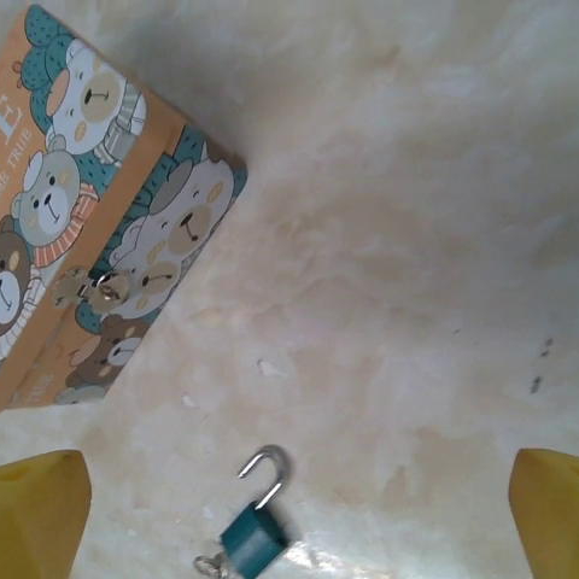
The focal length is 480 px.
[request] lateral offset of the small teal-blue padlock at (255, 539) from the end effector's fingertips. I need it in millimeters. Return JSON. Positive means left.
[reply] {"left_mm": 19}
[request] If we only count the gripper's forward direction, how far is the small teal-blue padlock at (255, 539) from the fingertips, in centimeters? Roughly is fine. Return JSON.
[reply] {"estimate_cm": 7}
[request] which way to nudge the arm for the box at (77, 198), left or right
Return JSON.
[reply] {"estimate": "left"}
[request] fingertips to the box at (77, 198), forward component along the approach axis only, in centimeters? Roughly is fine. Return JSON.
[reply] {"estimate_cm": 12}
